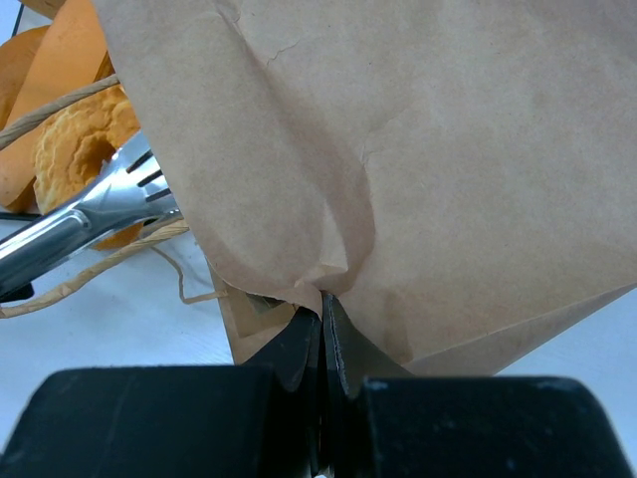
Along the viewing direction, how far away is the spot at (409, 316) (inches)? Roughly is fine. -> 6 inches, roughly.
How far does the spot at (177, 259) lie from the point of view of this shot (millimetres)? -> Somewhere near 369 millimetres.
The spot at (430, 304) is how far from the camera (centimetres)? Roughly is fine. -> It's roughly 15 centimetres from the lens.
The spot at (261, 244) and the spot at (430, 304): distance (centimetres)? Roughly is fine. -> Around 7 centimetres.
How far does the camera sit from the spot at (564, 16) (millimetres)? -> Its depth is about 206 millimetres.
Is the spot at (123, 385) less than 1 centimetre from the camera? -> Nope
